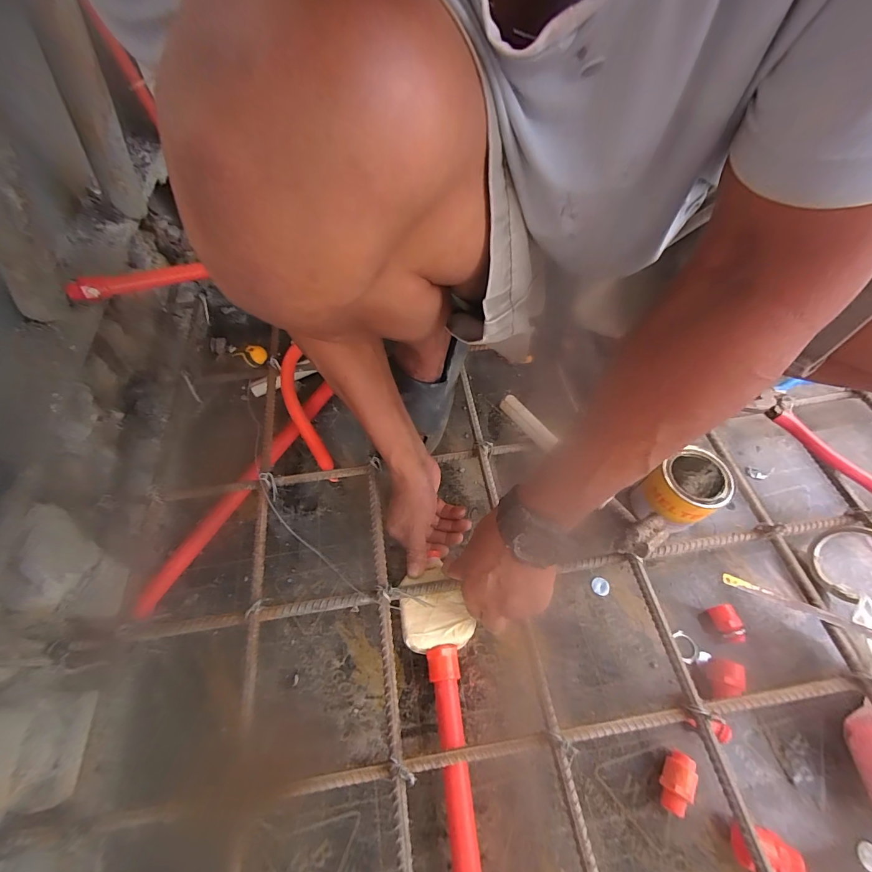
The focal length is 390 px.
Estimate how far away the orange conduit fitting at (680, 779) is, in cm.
38.6
